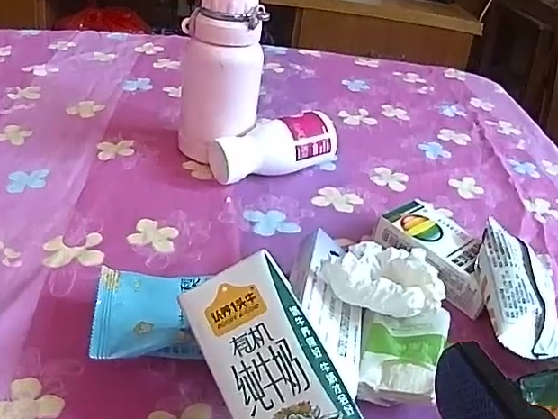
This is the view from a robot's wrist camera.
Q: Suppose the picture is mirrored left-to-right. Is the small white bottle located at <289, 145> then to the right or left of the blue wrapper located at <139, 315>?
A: Left.
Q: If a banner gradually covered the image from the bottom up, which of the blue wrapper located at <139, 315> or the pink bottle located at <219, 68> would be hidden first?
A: The blue wrapper.
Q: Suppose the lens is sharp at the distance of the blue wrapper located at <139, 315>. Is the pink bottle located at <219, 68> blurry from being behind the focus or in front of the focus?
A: Behind the focus.
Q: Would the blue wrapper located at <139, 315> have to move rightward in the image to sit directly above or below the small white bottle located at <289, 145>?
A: Yes.
